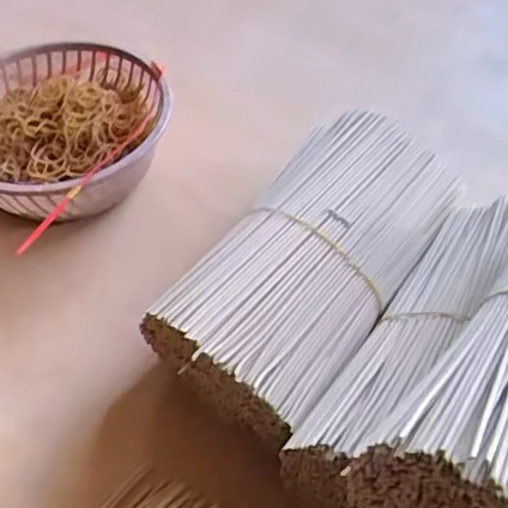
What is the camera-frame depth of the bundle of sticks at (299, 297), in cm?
62.0
